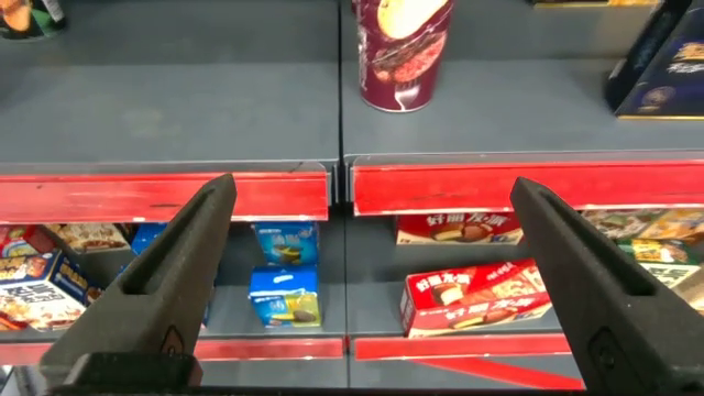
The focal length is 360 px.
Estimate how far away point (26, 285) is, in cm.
52.5
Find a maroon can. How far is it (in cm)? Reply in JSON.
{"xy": [402, 25], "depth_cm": 26.0}
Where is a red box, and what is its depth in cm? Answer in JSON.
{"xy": [460, 298], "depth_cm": 53.9}
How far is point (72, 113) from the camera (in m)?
0.323
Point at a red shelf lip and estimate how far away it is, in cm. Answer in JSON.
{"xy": [279, 196], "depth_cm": 28.8}
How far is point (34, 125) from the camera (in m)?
0.313
